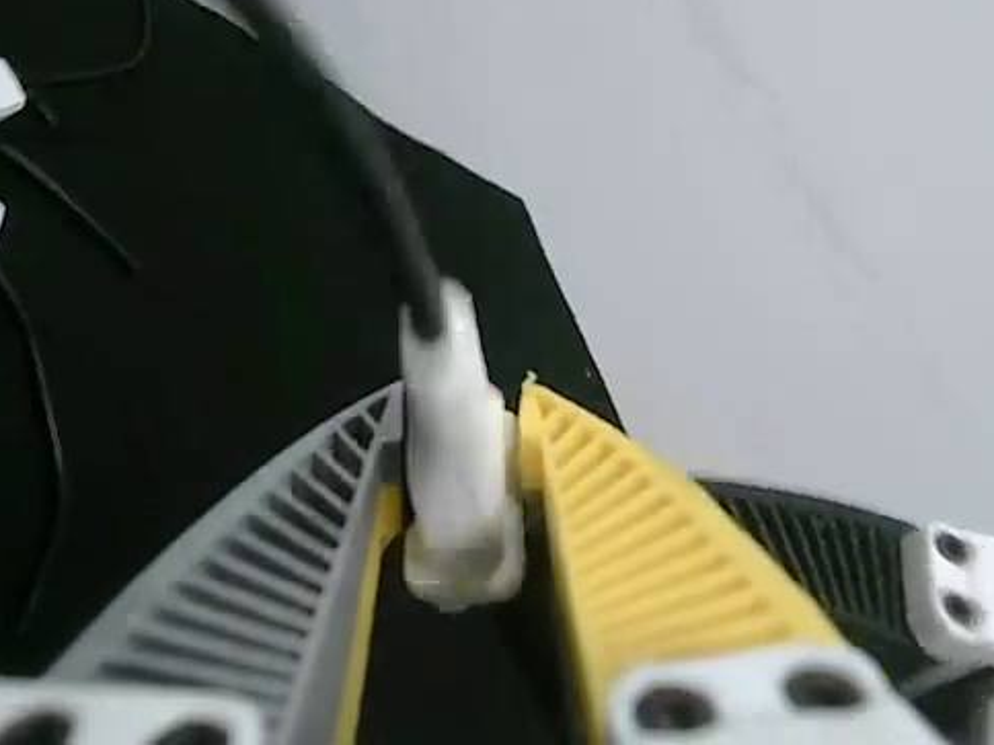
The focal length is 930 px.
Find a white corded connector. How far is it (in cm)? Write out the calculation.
Location: (465, 551)
Opposite edges: (407, 447), (514, 445)
Size in the image = sqrt((514 - 407)^2 + (447 - 445)^2) = 107 px
Physical size: about 1.3 cm
Distance from the camera = focal length * physical size / size in the image = 930 * 1.3 / 107 = 11.3 cm
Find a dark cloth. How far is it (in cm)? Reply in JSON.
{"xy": [196, 364], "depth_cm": 39.3}
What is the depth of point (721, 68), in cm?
66.0
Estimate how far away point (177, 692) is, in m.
0.07
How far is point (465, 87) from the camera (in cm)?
73.4
